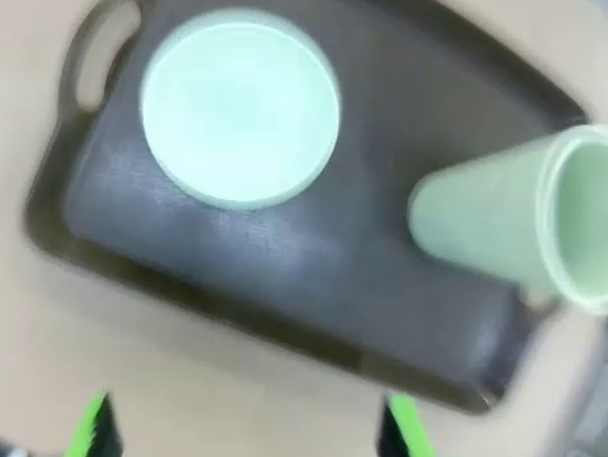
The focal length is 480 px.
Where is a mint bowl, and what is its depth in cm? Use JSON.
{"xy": [237, 106], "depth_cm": 28.6}
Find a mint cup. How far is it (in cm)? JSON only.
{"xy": [525, 225], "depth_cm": 18.7}
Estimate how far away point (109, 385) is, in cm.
33.4
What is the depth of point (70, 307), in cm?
32.4
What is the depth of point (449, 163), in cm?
33.6
